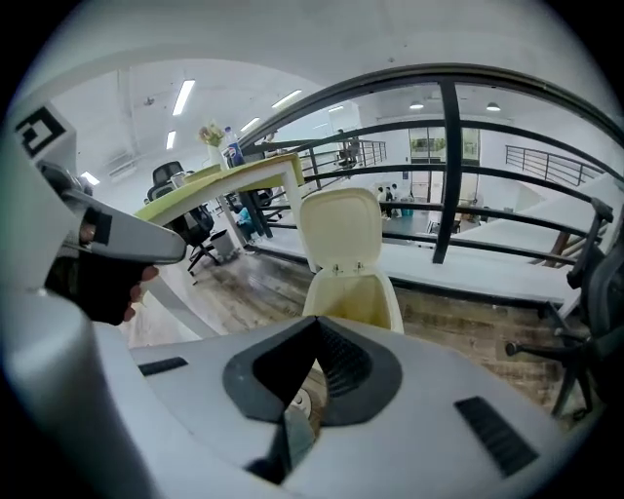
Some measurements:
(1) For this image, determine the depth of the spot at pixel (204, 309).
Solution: 944 mm
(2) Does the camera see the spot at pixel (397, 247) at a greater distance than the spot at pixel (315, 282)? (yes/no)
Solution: yes
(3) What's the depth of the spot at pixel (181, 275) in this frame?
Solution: 1515 mm
